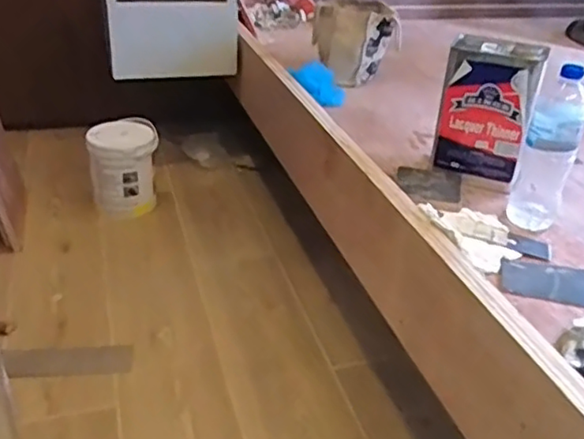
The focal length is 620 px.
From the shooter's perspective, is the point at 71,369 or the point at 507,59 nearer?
the point at 507,59

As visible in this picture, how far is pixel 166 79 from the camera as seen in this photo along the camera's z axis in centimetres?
200.5

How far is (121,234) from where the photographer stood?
1651 mm

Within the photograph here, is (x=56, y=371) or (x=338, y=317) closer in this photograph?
(x=56, y=371)

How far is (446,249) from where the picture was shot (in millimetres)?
866

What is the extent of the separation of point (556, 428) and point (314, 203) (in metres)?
0.706

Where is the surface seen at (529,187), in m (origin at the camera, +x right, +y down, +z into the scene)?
(0.394, -0.053, 1.035)

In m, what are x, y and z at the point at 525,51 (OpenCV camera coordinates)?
(0.396, -0.285, 1.060)

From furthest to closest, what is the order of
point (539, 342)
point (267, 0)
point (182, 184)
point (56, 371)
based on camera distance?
point (267, 0) → point (182, 184) → point (56, 371) → point (539, 342)

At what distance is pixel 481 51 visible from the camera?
1071 millimetres

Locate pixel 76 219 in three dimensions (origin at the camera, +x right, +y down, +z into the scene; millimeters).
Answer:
(-587, -1, 1701)

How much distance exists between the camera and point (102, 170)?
1.688 m

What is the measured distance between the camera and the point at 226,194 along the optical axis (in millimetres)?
1870

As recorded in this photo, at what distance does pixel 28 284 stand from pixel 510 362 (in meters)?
1.126

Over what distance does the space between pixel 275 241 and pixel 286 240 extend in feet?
0.104

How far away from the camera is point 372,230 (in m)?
1.028

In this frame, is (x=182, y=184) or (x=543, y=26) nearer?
(x=182, y=184)

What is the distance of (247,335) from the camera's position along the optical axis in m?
1.320

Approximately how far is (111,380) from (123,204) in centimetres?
65.3

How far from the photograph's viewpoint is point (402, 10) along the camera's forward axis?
238.0 centimetres

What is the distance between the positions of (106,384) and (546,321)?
0.787 meters

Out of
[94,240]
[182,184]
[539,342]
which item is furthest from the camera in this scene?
[182,184]

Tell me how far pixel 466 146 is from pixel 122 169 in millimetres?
972
